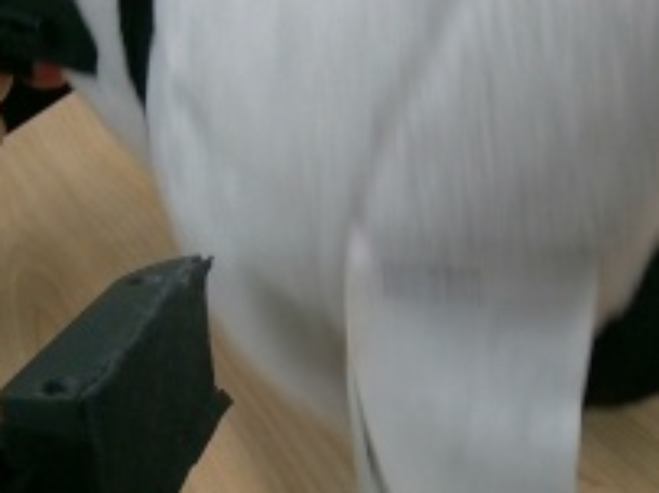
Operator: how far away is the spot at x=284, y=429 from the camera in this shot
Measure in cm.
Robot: ~25.8 cm
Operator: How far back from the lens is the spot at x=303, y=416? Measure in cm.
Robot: ~25.8 cm
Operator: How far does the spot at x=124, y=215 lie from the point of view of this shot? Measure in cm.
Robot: ~39.9 cm
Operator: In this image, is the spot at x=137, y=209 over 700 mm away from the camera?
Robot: Nope
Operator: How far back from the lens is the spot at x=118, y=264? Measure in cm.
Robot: ~37.0 cm
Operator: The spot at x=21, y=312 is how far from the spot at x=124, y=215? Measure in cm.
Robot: ~7.2 cm
